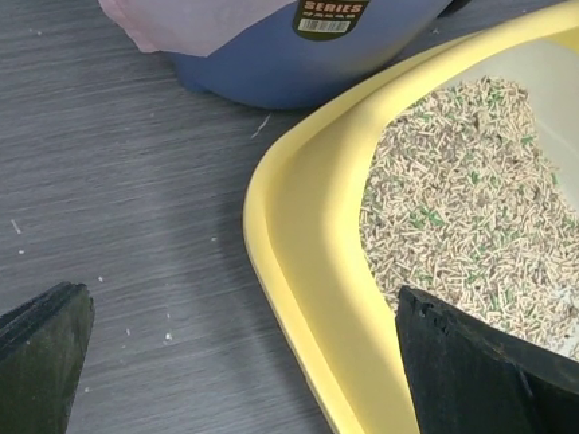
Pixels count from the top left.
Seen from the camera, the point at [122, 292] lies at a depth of 0.348 meters.
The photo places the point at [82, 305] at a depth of 0.138 meters.
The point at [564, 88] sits 0.379 meters from the camera.
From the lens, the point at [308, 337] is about 0.284 meters away.
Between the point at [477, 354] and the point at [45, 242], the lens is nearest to the point at [477, 354].
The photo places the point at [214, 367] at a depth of 0.350 meters.
